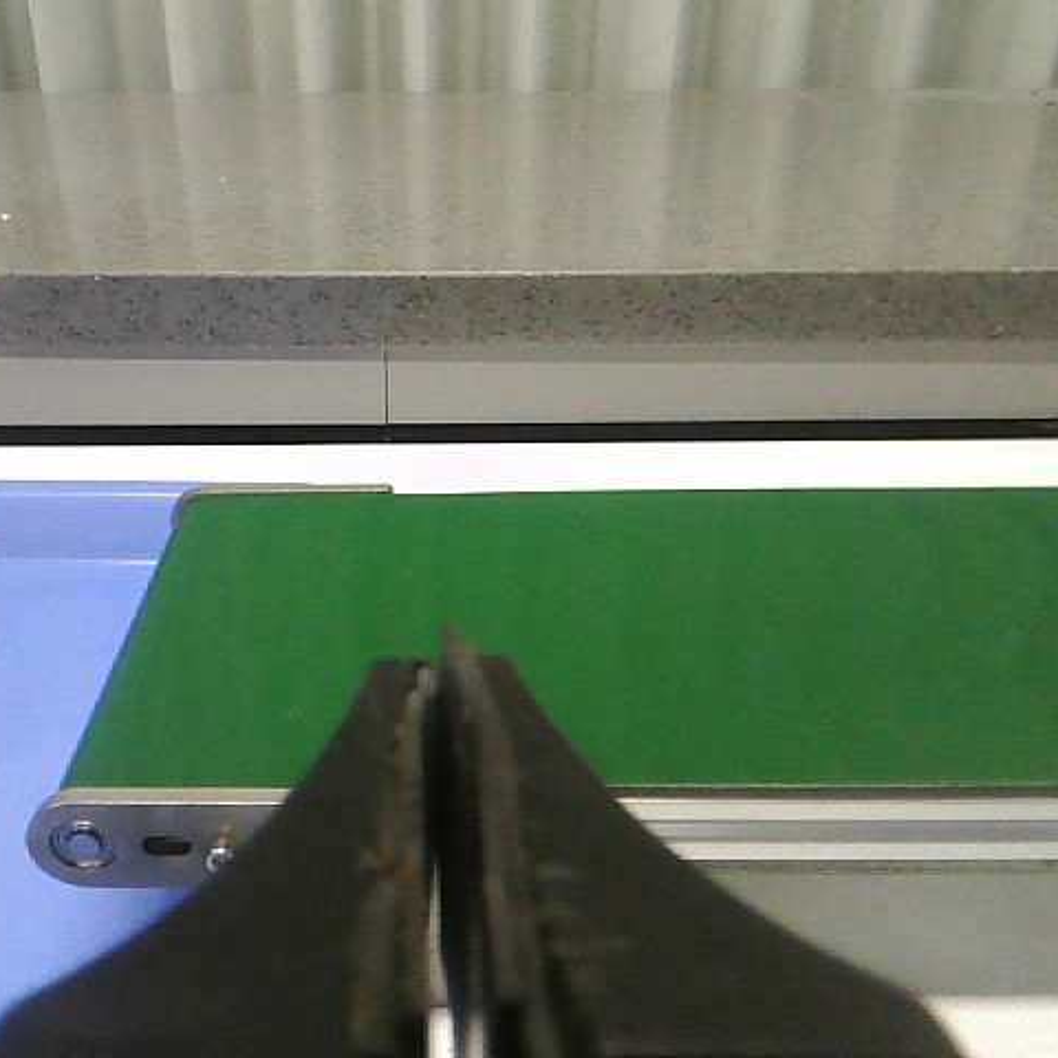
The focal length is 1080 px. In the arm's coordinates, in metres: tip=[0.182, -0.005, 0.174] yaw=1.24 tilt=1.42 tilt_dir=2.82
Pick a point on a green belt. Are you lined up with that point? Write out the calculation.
Green belt: pixel (649, 638)
Going straight down, the gripper lands: below the image
Offset right in the image ≈ 0.062 m
Offset up in the image ≈ 0.163 m
Image right, in the arm's axes = (cos(yaw), sin(yaw)) = (cos(1.24), sin(1.24)) = (0.325, 0.946)
Image up, in the arm's axes = (-sin(yaw), cos(yaw)) = (-0.946, 0.325)
Move = offset right × image right + offset up × image up = 0.062 × (0.325, 0.946) + 0.163 × (-0.946, 0.325) = (-0.134, 0.112) m
Target = tip + move = (0.182, -0.005) + (-0.134, 0.112) = (0.048, 0.107) m
Distance to move = √((-0.134)² + 0.112²) = 0.175 m
Lined up (within 0.02 m)? 0.175 ≥ 0.02, so no
